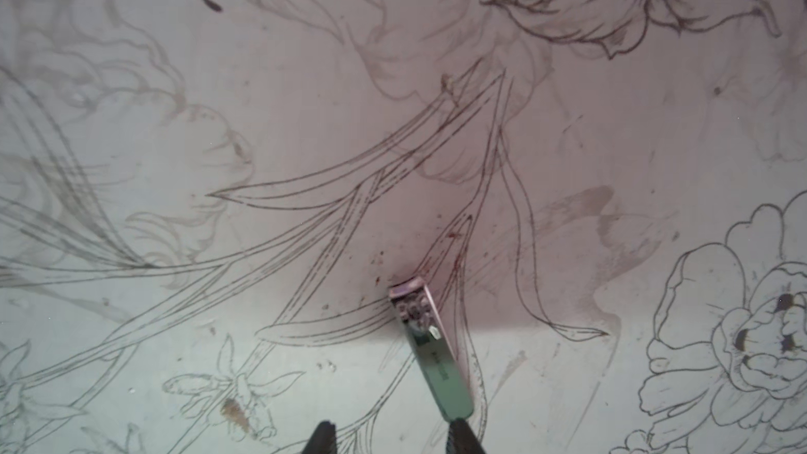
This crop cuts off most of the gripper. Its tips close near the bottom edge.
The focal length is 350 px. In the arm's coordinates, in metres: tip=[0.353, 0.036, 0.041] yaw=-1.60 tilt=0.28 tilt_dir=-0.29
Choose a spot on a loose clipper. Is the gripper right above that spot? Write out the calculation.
Loose clipper: at (426, 348)
Where the gripper would land: (388, 377)
Gap right in the image ≈ 0.013 m
Gap up in the image ≈ 0.012 m
Image right, in the arm's axes = (cos(yaw), sin(yaw)) = (cos(-1.60), sin(-1.60)) = (-0.029, -1.000)
Image up, in the arm's axes = (-sin(yaw), cos(yaw)) = (1.000, -0.029)
Move = gap right · image right + gap up · image up = 0.013 · (-0.029, -1.000) + 0.012 · (1.000, -0.029) = (0.012, -0.013) m
Goal = tip + move = (0.353, 0.036) + (0.012, -0.013) = (0.365, 0.023) m
Length of the move = √(0.012² + (-0.013)²) = 0.018 m
Lined up (within 0.02 m)? 0.018 < 0.02, so yes
